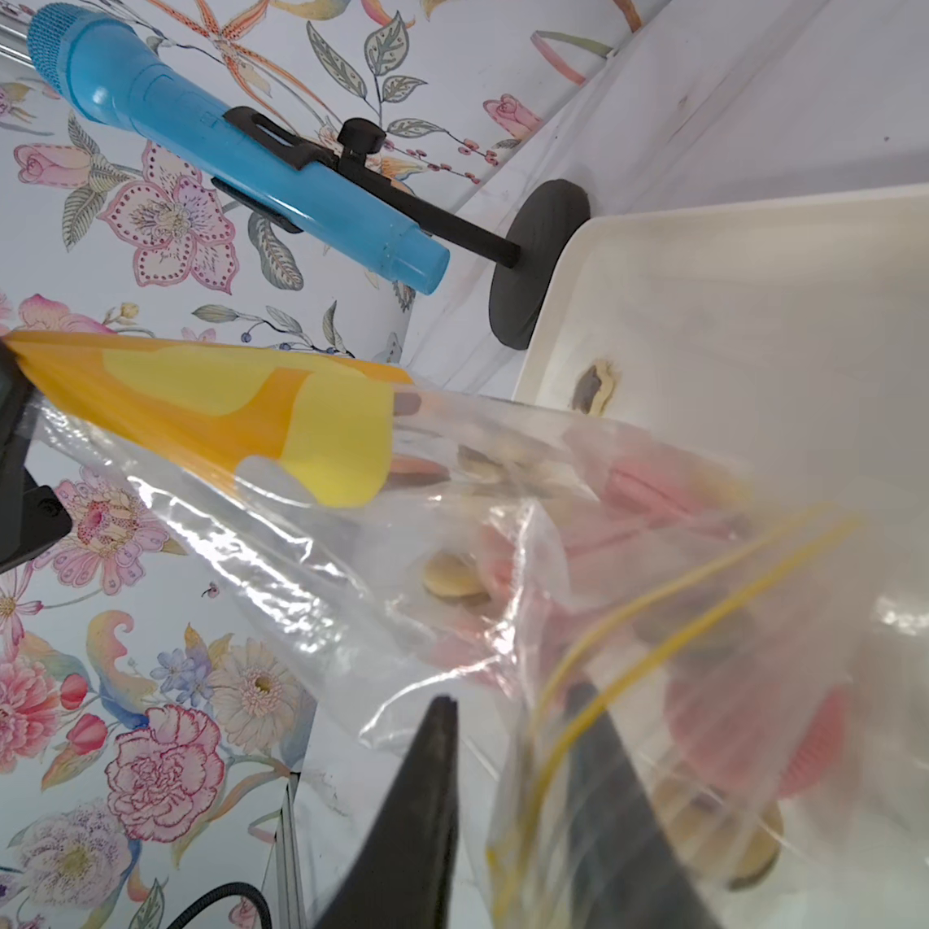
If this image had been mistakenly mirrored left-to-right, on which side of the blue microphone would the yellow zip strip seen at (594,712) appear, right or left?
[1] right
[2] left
2
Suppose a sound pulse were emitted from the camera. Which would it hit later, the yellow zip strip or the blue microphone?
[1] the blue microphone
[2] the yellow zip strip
1
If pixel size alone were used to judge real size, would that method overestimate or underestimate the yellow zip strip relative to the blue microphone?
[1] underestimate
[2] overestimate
2
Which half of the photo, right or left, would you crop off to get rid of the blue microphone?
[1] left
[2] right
1
